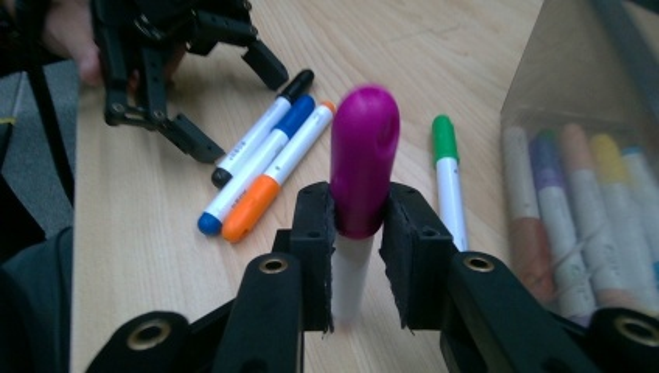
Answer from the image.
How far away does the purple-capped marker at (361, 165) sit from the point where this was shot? 3.4 in.
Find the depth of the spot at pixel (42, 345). 9.0 in.
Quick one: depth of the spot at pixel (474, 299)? 2.3 in.
